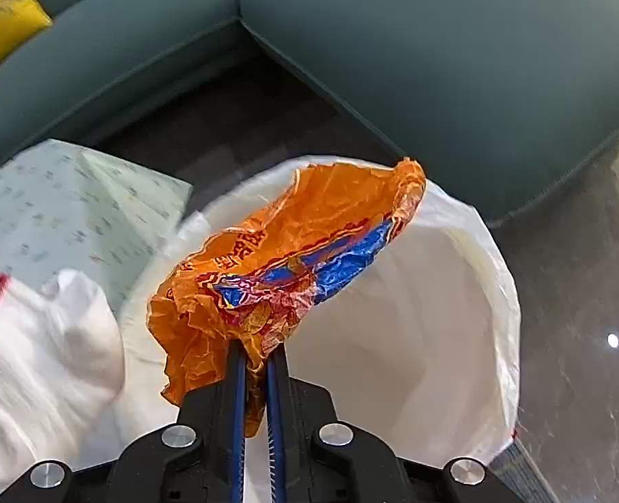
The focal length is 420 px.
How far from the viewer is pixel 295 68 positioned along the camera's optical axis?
71.1 centimetres

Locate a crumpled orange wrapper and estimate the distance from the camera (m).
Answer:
[289, 268], 0.127 m

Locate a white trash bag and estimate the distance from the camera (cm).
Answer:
[445, 309], 30.8 cm

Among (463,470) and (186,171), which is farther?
(186,171)

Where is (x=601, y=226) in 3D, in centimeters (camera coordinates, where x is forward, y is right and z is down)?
(75.3, 63.4, -5.2)

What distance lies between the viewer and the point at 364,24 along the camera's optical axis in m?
0.56

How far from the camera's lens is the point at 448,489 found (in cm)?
6.8

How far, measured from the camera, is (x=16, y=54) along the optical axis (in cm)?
85.7

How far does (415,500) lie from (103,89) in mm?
947

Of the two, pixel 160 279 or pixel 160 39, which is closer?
pixel 160 279

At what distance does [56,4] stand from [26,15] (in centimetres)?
14.6

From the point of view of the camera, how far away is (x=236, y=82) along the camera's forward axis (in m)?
1.20

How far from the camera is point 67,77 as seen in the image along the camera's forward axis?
0.76 metres

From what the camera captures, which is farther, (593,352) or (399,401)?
(593,352)

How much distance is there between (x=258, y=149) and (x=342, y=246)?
954mm

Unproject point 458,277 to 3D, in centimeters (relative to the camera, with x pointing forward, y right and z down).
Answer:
(27.6, 10.1, 1.7)

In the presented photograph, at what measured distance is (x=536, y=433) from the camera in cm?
57.6

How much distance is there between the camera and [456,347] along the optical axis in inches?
12.21

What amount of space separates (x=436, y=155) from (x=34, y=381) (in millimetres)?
477
